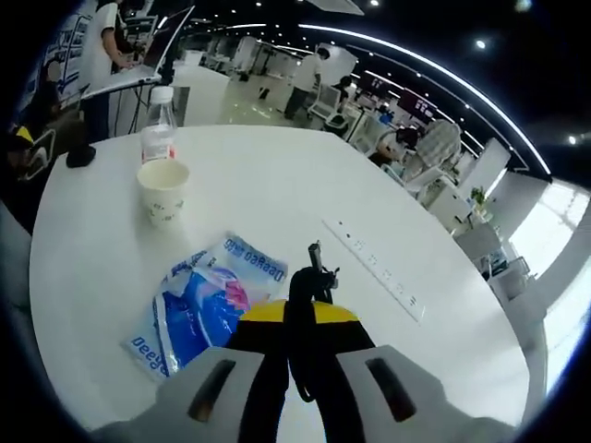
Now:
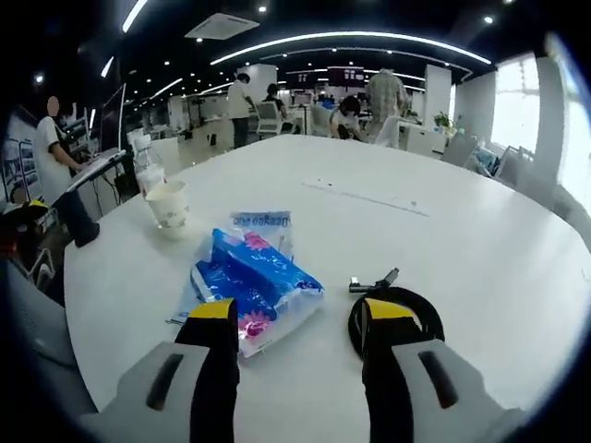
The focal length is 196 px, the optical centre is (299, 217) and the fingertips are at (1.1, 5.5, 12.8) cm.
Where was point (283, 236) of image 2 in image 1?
[268, 294]
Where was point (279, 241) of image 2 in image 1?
[262, 300]
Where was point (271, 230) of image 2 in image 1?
[260, 276]
